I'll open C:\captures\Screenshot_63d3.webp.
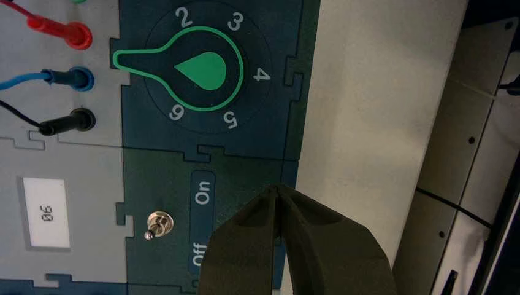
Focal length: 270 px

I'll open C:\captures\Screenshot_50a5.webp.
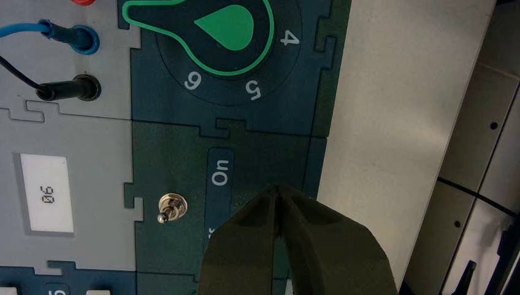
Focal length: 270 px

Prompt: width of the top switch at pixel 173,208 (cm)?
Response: 1.7 centimeters

